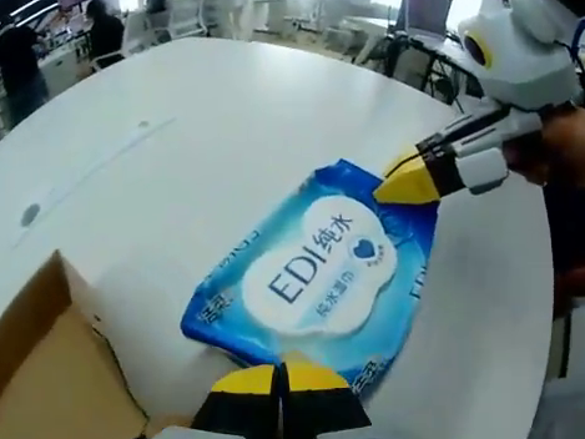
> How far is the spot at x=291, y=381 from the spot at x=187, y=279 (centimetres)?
Approx. 13.3 centimetres
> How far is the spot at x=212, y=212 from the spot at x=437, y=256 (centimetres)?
Approx. 21.2 centimetres
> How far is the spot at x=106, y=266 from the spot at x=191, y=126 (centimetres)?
Approx. 21.7 centimetres
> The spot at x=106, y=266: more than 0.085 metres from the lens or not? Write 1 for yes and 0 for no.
1
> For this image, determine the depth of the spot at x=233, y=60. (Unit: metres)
Approx. 0.525 metres
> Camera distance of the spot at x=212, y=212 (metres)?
Approx. 0.232 metres
